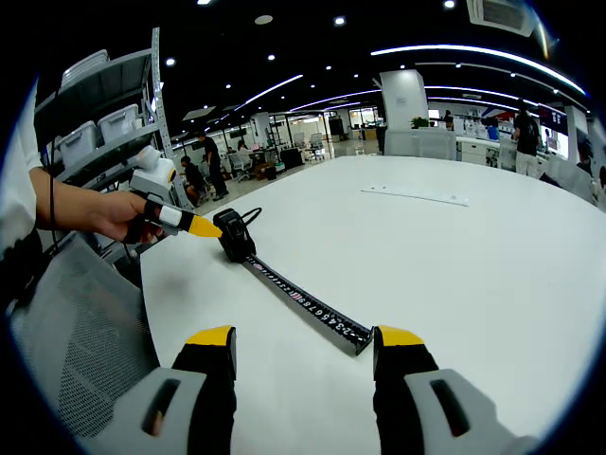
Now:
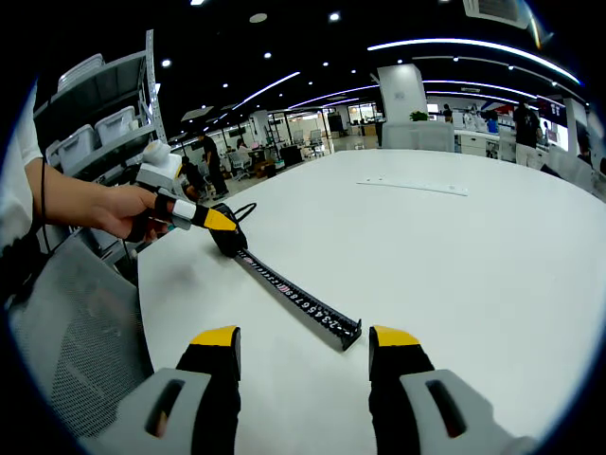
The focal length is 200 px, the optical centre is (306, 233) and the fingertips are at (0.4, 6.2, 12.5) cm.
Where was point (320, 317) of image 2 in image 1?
[333, 324]
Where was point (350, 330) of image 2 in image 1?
[363, 336]
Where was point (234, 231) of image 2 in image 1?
[241, 237]
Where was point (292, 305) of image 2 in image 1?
[305, 312]
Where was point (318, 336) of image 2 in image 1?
[332, 343]
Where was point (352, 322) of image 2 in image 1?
[365, 329]
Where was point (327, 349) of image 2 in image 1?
[339, 354]
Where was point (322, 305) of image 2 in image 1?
[335, 313]
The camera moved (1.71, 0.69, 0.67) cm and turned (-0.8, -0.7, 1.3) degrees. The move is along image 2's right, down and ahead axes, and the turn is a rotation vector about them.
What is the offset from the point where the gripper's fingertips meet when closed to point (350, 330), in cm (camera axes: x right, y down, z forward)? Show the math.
Match in image 1: (363, 336)
Lens distortion: too large to triangulate
Estimated depth ≈ 15.3 cm
Right of the camera ≈ 3.7 cm
Down from the camera ≈ 8.2 cm
Offset = (right, down, depth) - fingertips = (3.7, 8.2, 15.3) - (0.4, 6.2, 12.5) = (3.3, 2.0, 2.8) cm
Between the fingers? no
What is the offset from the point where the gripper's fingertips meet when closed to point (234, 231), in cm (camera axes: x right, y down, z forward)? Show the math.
Match in image 1: (241, 237)
Lens distortion: too large to triangulate
Estimated depth ≈ 31.5 cm
Right of the camera ≈ -11.9 cm
Down from the camera ≈ -0.3 cm
Offset = (right, down, depth) - fingertips = (-11.9, -0.3, 31.5) - (0.4, 6.2, 12.5) = (-12.3, -6.5, 19.0) cm
Between the fingers? no
